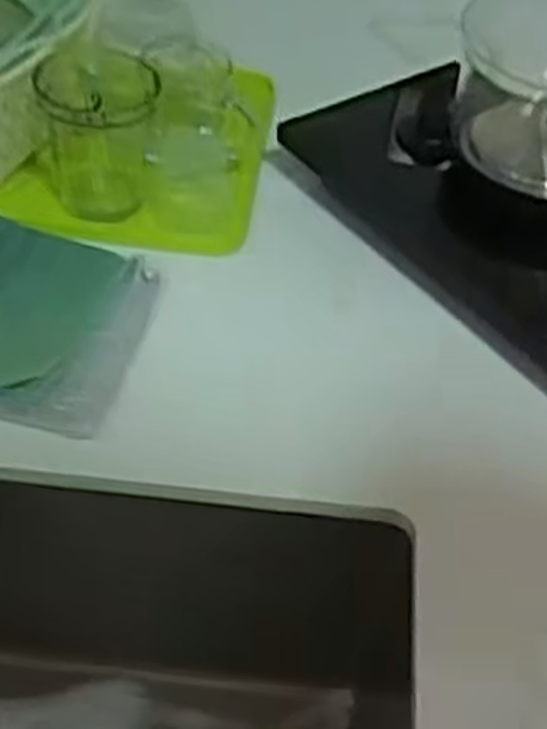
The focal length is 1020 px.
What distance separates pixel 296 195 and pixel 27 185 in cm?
21.2

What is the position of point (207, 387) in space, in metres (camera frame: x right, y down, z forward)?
(-0.047, 0.019, 0.728)

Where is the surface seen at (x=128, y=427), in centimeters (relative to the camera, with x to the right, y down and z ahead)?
(-9.7, 4.3, 68.3)

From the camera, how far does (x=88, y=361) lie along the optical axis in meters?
0.71

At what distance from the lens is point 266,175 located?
0.87 metres

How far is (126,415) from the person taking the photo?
0.69 m

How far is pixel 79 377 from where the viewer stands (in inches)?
27.34

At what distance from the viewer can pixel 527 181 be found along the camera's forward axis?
2.554 feet

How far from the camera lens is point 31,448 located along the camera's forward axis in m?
0.64

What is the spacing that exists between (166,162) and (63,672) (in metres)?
0.41

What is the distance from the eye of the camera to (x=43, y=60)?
2.519 ft

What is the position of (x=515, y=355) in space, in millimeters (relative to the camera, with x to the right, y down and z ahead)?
(171, -4, 733)

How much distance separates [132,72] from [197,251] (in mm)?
142

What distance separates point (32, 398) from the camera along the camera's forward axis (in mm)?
669

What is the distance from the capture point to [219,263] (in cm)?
77.9

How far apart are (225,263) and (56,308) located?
127 millimetres
